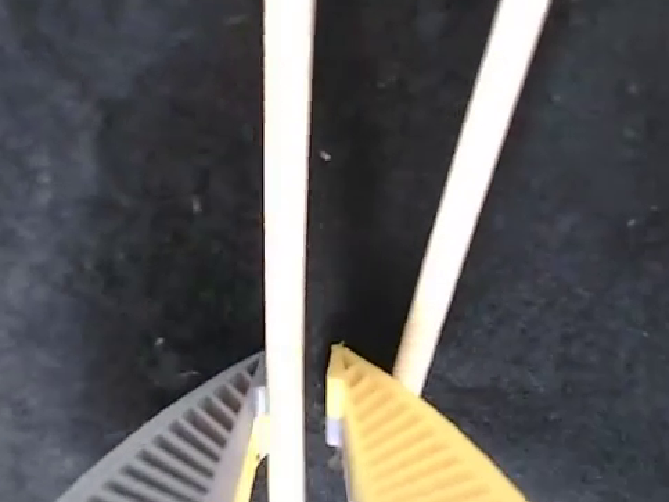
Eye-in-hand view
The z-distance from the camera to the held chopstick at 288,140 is 10.9 cm.
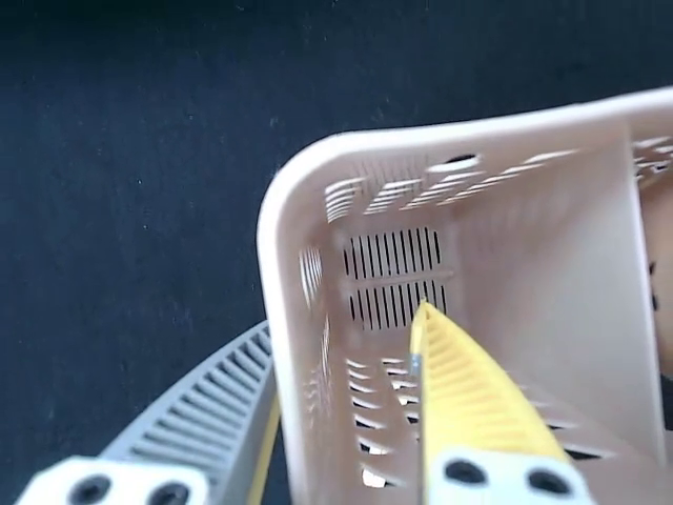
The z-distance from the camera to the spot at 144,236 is 22.3 cm.
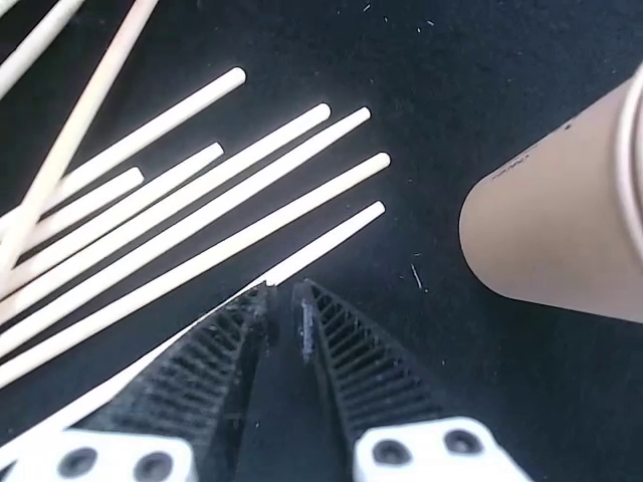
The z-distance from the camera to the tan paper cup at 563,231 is 10.9 cm.
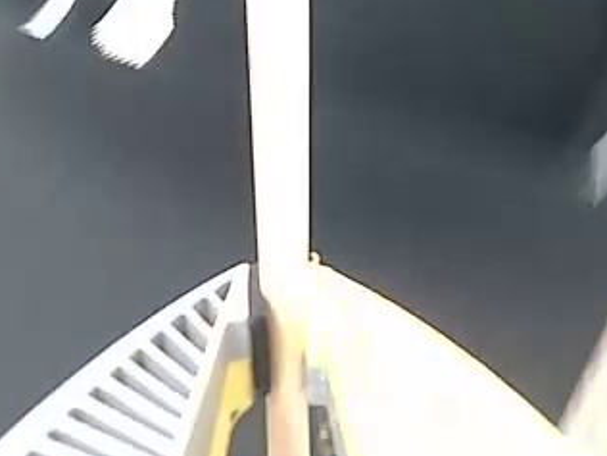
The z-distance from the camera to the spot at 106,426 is 9.4 cm.
